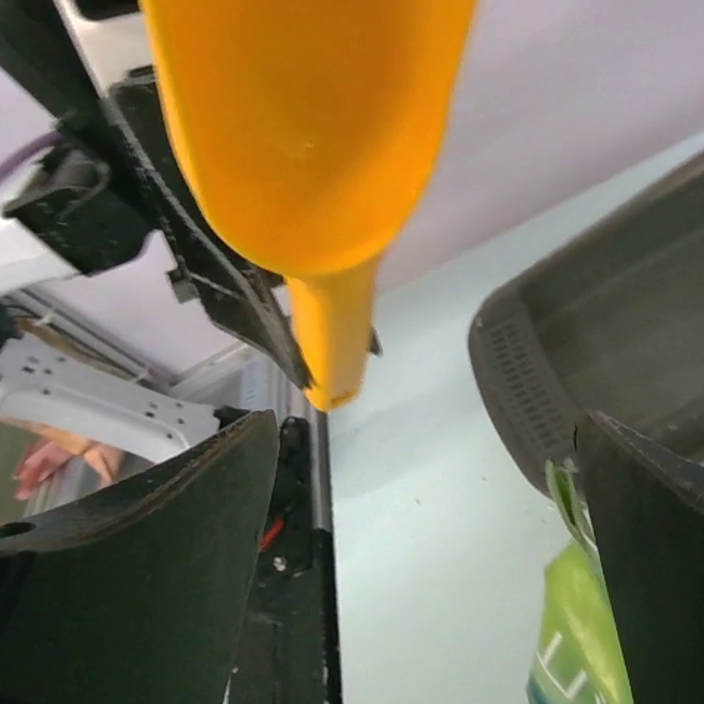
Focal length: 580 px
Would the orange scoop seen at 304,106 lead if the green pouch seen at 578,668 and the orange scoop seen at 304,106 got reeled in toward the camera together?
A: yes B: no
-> A: yes
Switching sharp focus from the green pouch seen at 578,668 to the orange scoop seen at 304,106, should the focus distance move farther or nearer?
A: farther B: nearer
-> B: nearer
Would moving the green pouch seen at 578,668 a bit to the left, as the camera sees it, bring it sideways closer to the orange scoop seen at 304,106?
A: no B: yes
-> B: yes
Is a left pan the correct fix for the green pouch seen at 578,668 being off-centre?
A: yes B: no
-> B: no
